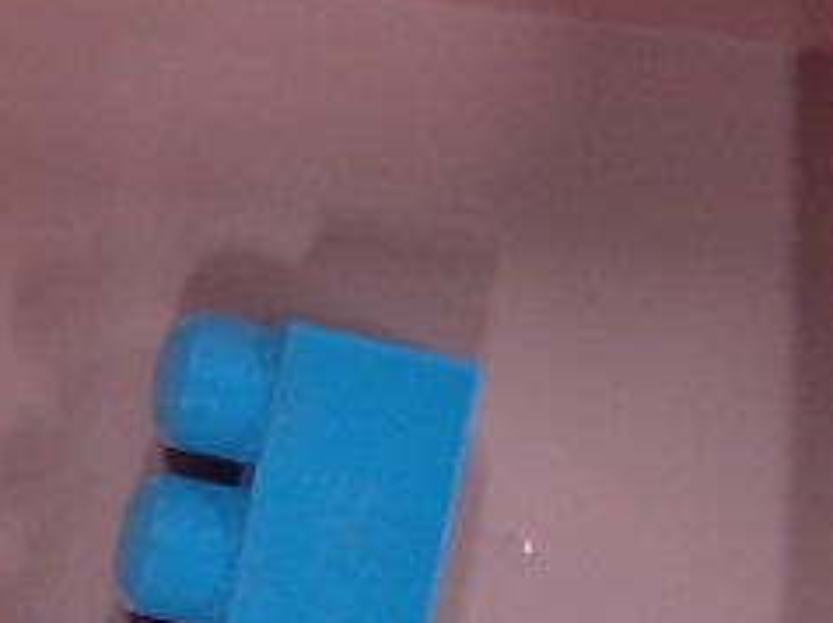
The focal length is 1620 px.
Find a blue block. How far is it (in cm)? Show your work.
Position in the image: (302, 568)
Endpoints: (119, 550), (430, 618)
Size in the image = √((430 - 119)² + (618 - 550)²) = 318 px
Actual size ≈ 6.0 cm
Depth = focal length × actual size / size in the image = 1620 × 6.0 / 318 = 30.6 cm
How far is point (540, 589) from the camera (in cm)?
34.2
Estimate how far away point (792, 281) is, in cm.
35.3
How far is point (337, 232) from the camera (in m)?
0.338
